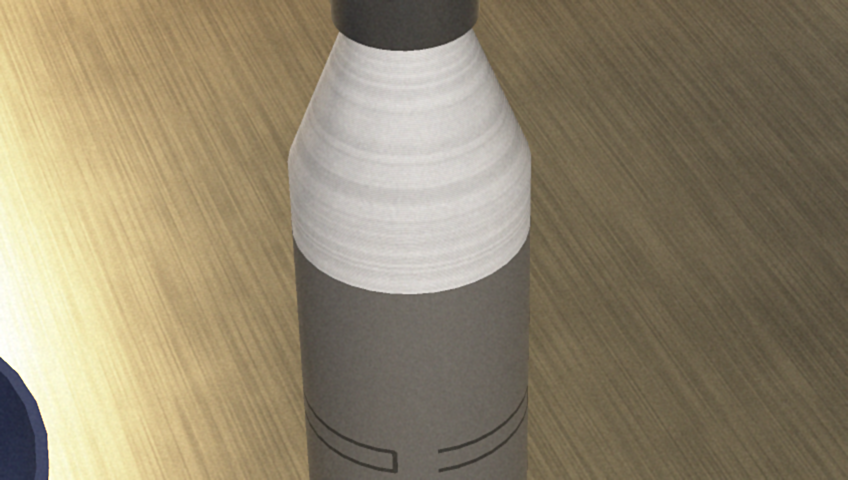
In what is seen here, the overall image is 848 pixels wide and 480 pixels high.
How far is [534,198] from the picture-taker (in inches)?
25.28

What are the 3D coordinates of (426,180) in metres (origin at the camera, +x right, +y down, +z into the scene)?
(0.001, -0.012, 0.442)

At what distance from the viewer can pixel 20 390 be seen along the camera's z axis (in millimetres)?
523

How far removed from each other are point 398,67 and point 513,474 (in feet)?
0.373

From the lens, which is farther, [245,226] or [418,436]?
[245,226]

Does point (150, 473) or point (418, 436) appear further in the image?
point (150, 473)

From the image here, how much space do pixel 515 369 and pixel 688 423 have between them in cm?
9.5

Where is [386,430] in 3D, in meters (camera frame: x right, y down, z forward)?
(-0.008, 0.041, 0.479)

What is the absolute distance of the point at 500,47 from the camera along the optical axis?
0.707 metres

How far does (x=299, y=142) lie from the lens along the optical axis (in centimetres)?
45.9

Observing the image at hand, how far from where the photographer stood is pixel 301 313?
48.0 centimetres

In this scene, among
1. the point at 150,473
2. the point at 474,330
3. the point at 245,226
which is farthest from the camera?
the point at 245,226

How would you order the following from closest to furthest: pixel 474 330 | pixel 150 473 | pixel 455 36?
pixel 455 36, pixel 474 330, pixel 150 473

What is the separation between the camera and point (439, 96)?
43.8cm

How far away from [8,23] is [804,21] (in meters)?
0.260

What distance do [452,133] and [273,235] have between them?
19.6 cm

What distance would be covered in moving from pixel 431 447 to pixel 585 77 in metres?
0.237

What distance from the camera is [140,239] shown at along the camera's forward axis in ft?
2.067

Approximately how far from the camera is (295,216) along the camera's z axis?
0.464m

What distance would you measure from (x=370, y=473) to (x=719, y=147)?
214mm

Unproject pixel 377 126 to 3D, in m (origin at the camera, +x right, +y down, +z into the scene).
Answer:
(-0.009, -0.023, 0.440)

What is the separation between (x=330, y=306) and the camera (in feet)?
1.526
